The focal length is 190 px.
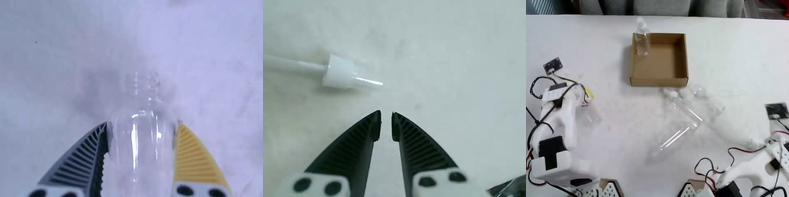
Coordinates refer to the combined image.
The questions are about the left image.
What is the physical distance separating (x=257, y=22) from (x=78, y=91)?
14.2 centimetres

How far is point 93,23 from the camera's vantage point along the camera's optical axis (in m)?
0.126

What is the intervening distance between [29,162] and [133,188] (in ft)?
0.266

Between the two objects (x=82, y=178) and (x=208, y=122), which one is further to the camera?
(x=208, y=122)

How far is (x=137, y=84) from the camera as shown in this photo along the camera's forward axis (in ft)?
0.446

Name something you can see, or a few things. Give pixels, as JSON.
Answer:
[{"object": "clear bottle", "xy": [141, 135]}]

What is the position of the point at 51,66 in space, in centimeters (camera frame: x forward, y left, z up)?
(12.8, 5.5, 2.2)

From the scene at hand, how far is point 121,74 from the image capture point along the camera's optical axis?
134 millimetres

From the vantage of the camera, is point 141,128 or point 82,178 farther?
point 141,128

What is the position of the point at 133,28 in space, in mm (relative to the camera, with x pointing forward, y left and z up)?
(130, -1, 49)

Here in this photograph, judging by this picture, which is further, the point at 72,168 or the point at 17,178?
the point at 17,178

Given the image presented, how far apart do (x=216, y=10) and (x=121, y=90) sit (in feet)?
0.295

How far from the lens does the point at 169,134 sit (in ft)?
0.463

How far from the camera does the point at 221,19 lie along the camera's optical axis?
0.135m

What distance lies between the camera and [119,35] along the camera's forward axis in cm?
12.9

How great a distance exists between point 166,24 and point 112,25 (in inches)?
1.48

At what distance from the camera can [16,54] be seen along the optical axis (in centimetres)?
12.5

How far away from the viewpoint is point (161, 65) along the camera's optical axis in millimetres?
136
